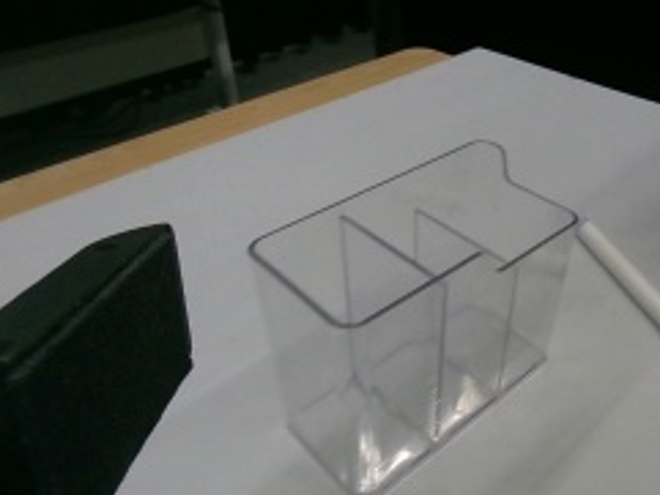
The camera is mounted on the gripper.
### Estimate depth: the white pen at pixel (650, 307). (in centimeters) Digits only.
30.4

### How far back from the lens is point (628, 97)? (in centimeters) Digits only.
54.0

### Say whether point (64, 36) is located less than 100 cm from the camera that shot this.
no

